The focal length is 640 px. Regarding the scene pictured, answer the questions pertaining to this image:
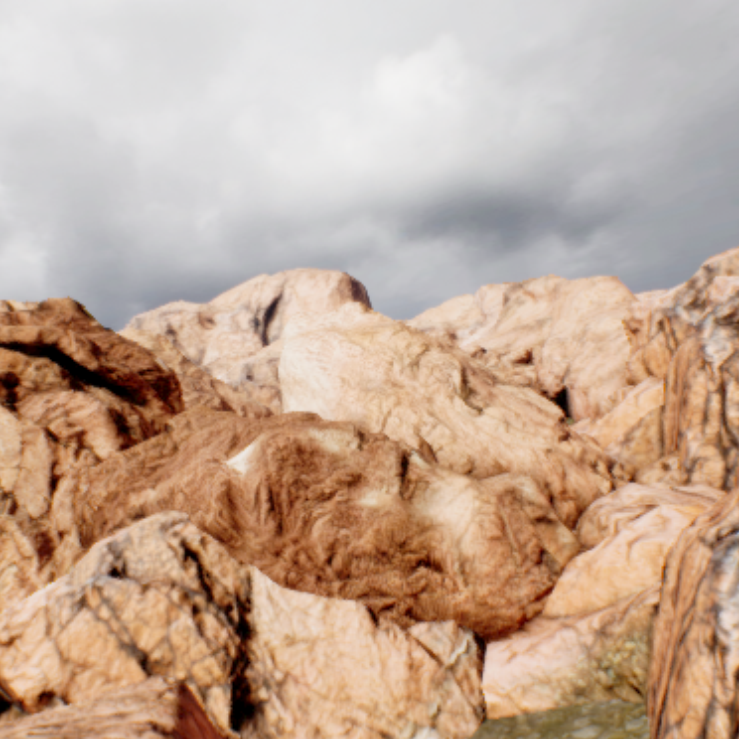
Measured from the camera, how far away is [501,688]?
27.0 metres

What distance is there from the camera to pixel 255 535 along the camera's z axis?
2929 cm

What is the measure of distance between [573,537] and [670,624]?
1109 centimetres

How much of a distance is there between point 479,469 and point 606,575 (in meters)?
8.77

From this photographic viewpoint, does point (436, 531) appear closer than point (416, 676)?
No

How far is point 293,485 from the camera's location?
97.7 ft

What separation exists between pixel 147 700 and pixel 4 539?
88.4 ft

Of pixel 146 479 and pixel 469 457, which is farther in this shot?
pixel 469 457

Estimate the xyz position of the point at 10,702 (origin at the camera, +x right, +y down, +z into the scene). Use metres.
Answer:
(-14.54, 13.47, 25.57)

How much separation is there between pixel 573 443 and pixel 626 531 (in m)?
11.2

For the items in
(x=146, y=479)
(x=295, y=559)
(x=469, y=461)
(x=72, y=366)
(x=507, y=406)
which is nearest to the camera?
(x=295, y=559)

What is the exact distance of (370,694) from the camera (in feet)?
85.1

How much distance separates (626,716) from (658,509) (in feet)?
32.5

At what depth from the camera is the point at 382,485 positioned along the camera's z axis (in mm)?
30697

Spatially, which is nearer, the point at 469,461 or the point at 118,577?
the point at 118,577

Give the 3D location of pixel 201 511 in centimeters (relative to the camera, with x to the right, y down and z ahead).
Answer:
(-786, 663, 2951)

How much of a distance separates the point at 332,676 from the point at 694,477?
2557cm

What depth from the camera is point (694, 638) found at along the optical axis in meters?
18.5

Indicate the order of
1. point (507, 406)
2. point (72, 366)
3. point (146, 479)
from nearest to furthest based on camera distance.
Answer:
1. point (146, 479)
2. point (507, 406)
3. point (72, 366)

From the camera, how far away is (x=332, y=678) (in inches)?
1038

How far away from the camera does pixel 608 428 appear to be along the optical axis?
195ft

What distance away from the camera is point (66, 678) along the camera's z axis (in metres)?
24.5

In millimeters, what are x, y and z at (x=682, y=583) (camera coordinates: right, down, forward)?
(10415, 7144, 21786)
